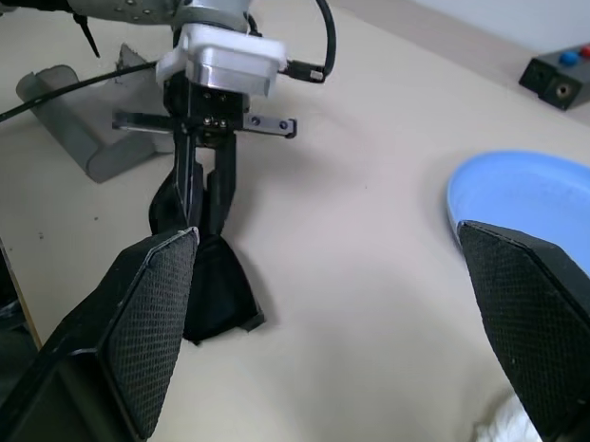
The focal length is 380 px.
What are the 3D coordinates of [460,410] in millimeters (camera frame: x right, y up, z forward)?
(95, -109, 214)

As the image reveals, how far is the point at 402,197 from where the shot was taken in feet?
1.104

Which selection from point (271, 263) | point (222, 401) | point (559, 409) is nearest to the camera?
point (559, 409)

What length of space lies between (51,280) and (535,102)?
59.0cm

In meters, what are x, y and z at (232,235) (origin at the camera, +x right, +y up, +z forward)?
(-0.047, -0.011, 0.283)

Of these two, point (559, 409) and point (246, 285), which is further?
point (246, 285)

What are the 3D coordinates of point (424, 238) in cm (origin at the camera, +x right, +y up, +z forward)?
(10.5, -1.4, 30.5)

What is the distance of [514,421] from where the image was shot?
0.652 ft

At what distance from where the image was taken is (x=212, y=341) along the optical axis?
8.88 inches

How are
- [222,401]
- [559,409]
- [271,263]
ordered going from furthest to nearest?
1. [271,263]
2. [222,401]
3. [559,409]

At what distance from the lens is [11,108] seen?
1.214 ft

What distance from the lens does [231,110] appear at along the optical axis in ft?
0.790

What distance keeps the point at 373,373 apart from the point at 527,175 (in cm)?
25.9

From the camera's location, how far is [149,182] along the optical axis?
31.6 cm

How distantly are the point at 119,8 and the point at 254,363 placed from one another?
0.823 ft

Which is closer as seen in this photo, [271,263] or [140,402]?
[140,402]

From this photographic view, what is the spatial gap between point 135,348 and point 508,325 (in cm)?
7.4

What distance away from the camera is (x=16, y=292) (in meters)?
0.239

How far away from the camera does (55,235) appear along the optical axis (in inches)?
10.58

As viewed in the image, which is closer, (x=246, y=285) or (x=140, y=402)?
(x=140, y=402)

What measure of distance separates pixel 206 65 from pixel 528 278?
17.5cm

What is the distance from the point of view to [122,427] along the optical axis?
0.203ft

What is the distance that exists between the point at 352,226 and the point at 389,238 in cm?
3.0
